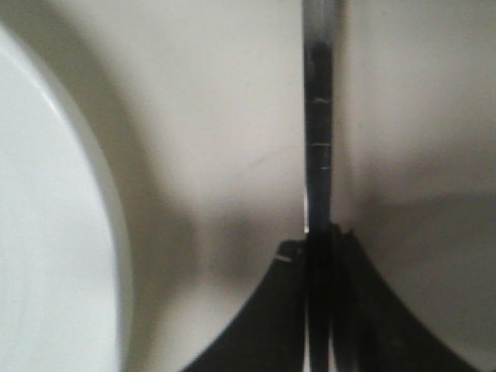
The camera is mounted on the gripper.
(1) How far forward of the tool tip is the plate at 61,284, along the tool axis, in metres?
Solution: Still 0.020 m.
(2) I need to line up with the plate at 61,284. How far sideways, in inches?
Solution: It's 2.9 in to the left.
